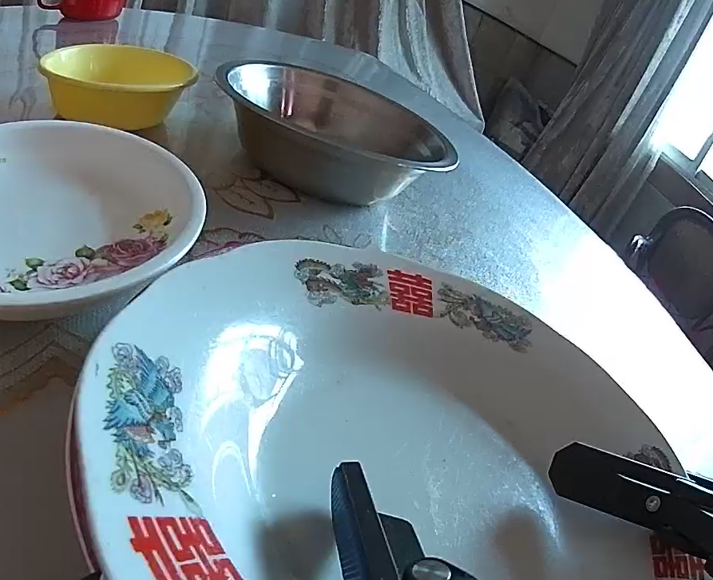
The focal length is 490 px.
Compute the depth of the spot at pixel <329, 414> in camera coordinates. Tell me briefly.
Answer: The depth at the spot at pixel <329, 414> is 15.1 centimeters.
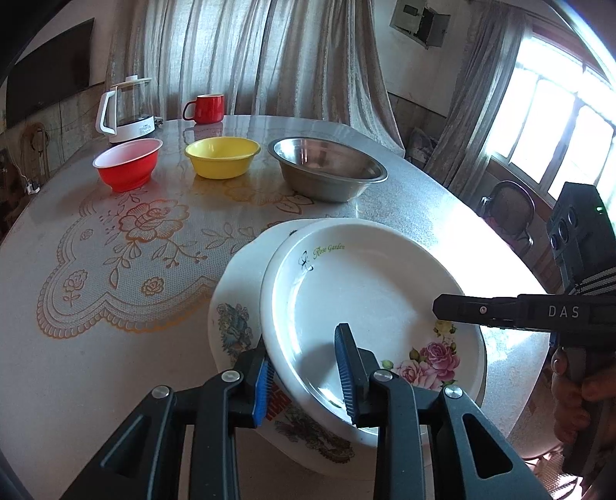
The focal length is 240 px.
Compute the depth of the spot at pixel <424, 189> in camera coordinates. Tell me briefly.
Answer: The depth at the spot at pixel <424, 189> is 46.0 centimeters.
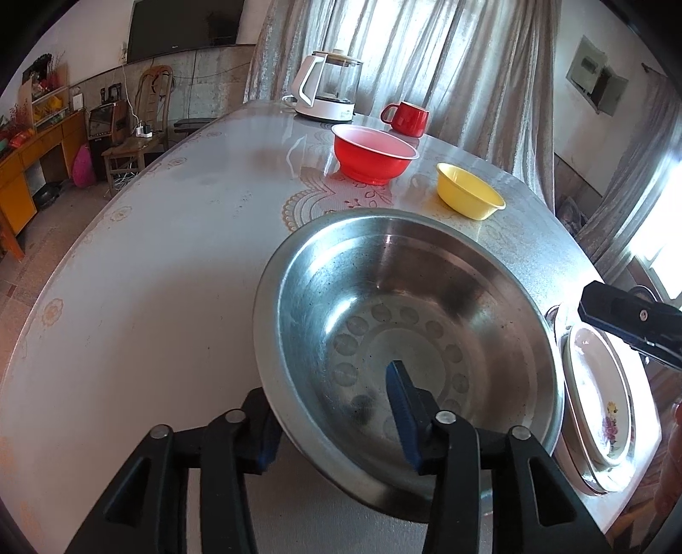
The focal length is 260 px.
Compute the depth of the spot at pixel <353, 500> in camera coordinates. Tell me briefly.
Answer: The depth at the spot at pixel <353, 500> is 9.9 centimeters.
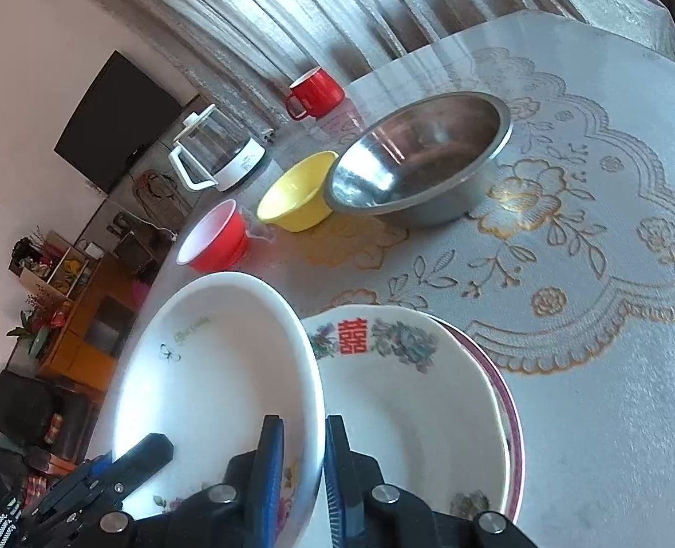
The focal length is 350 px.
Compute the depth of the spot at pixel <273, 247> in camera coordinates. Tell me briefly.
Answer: The depth at the spot at pixel <273, 247> is 41.7 centimeters.
